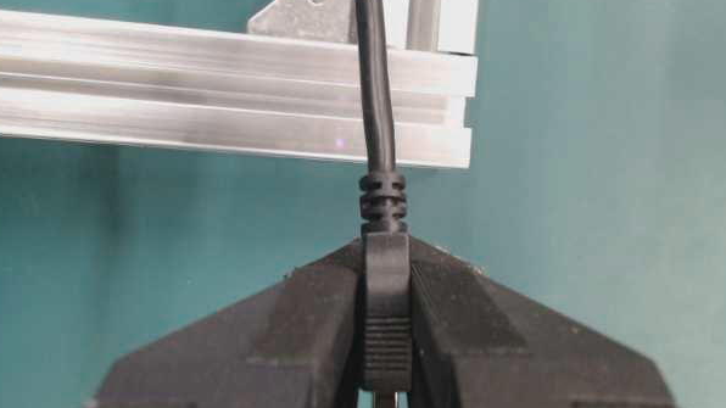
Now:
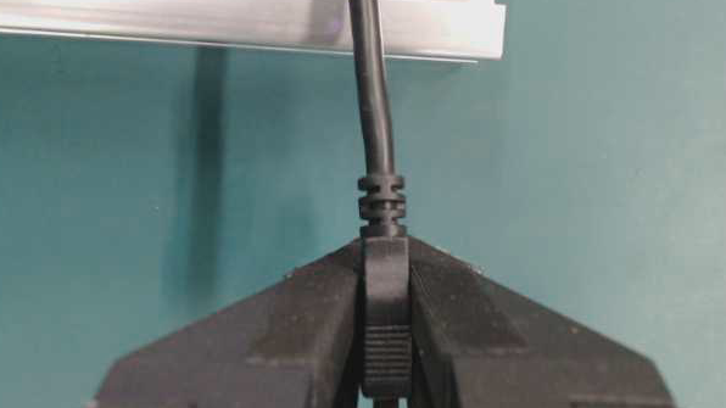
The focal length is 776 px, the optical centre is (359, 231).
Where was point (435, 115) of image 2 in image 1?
[416, 211]
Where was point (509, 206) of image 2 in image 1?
hidden
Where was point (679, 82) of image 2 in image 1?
[612, 190]
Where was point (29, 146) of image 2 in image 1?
[86, 229]
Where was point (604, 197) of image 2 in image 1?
[553, 282]
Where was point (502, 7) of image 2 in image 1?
[469, 129]
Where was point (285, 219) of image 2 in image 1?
hidden
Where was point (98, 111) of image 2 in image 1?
[144, 202]
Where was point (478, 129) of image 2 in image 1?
[450, 224]
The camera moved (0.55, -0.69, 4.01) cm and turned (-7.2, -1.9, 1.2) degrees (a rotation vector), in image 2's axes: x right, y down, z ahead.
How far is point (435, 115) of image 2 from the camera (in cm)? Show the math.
In image 1: (416, 211)
Lens distortion: small
With the camera's turn undone = (416, 211) rotated by (7.2, 1.9, -1.2) degrees = (441, 111)
Disparity in x = 441 − 435 = 6 px, too small to triangulate
Depth ≈ 18.3 cm
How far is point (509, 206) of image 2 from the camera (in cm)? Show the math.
In image 1: hidden, so can't triangulate
Depth ≈ 18.8 cm
